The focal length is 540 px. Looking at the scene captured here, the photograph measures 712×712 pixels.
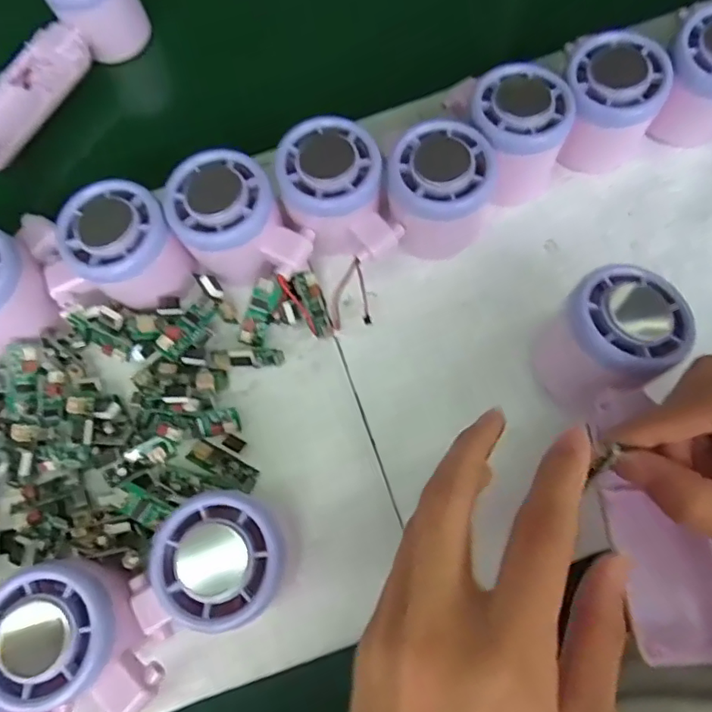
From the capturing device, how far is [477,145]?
28.0 centimetres

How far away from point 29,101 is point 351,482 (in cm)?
33.1

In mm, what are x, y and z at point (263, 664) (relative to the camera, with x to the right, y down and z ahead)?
(-44, 149, 259)

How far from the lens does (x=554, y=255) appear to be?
1.035 ft

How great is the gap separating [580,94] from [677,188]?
0.091 meters

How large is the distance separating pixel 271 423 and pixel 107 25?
303mm

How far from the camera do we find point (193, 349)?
11.76 inches

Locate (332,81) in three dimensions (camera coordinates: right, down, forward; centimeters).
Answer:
(-3.5, -41.6, 81.5)

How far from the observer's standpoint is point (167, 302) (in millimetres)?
298

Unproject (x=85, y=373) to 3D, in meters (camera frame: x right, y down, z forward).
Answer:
(-0.151, 0.010, 0.301)

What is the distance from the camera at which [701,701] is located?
328 mm

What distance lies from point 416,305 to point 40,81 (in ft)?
1.006

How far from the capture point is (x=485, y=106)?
28.8 centimetres

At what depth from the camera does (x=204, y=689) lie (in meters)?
0.258

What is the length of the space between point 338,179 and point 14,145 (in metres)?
0.235

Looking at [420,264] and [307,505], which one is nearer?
[307,505]

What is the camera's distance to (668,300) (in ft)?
0.818

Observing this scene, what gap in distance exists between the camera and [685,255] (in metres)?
0.315

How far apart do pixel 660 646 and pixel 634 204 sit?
24.1 centimetres

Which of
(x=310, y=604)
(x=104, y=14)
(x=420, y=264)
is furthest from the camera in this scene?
(x=104, y=14)

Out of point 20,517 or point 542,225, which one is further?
point 542,225

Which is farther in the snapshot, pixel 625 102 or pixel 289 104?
pixel 289 104

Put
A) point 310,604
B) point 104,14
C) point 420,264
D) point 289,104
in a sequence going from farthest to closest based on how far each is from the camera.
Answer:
point 289,104
point 104,14
point 420,264
point 310,604
